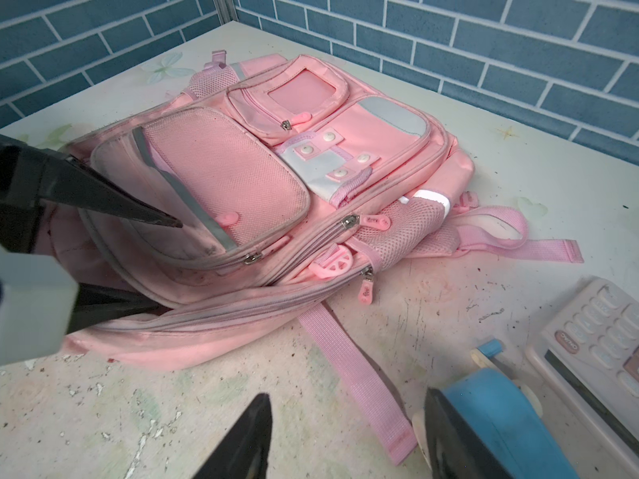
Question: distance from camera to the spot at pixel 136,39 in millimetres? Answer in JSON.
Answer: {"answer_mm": 624}

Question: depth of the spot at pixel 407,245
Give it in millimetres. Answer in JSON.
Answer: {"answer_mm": 230}

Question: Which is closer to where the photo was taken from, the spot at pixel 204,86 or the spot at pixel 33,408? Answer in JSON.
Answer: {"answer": "spot at pixel 33,408"}

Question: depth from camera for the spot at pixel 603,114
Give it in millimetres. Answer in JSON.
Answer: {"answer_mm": 341}

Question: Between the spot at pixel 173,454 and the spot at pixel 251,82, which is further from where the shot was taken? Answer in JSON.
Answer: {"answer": "spot at pixel 251,82"}

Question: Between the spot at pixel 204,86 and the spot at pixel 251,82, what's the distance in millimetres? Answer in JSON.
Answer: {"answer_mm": 62}

